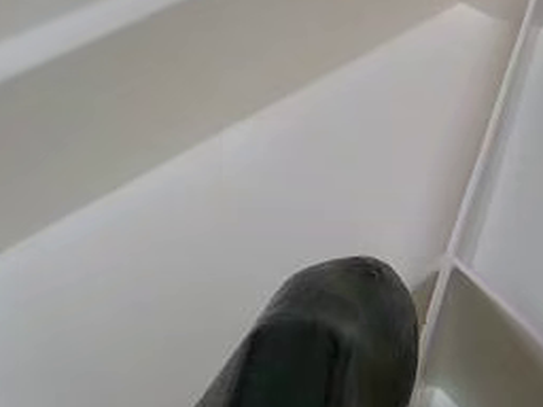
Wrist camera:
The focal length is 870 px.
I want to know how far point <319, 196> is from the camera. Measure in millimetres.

153 millimetres

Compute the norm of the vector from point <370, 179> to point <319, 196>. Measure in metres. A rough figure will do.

0.01 metres

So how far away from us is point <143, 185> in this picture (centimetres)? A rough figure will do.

16 centimetres

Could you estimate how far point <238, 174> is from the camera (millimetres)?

159 millimetres

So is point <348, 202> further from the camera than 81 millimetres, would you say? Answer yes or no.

yes

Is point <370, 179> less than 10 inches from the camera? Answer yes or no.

yes

